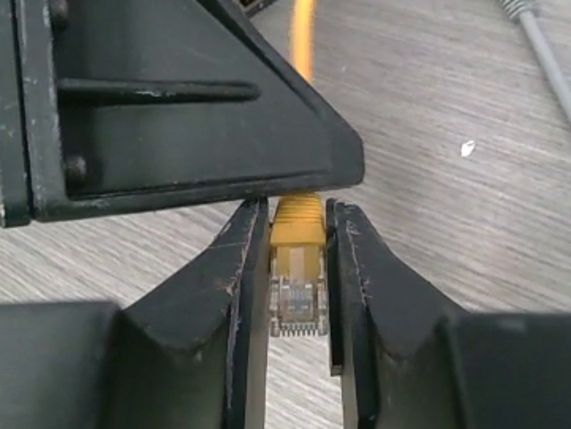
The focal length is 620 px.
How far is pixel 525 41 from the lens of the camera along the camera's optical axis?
229 mm

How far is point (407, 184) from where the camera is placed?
0.239m

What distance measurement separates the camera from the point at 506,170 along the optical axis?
22.6cm

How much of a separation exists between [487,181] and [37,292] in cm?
20.5

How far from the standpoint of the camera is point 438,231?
0.232 metres

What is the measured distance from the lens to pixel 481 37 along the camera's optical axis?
235mm

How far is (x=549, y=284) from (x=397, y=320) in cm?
15.7

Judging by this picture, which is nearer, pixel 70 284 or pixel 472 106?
pixel 472 106

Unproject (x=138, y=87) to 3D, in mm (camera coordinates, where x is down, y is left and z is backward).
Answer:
(-25, 28, -119)

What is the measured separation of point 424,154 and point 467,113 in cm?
2.3

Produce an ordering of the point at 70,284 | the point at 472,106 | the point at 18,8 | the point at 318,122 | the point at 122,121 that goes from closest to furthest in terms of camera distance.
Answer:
the point at 18,8
the point at 122,121
the point at 318,122
the point at 472,106
the point at 70,284

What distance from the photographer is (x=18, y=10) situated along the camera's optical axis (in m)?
0.104

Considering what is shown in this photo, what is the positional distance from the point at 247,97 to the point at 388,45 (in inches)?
5.09

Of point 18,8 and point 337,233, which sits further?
point 337,233

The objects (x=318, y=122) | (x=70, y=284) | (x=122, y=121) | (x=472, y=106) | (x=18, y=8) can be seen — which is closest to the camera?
(x=18, y=8)

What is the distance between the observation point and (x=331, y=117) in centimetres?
14.9

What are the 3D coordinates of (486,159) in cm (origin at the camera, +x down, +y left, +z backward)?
(-2.1, -7.6, -22.9)

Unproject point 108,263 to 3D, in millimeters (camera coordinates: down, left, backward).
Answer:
(21, 78, -282)

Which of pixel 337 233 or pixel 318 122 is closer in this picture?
pixel 337 233

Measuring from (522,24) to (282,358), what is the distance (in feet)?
0.518

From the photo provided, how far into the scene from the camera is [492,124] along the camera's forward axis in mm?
230

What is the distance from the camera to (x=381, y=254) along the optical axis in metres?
0.111

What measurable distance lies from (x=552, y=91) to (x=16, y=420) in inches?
8.95
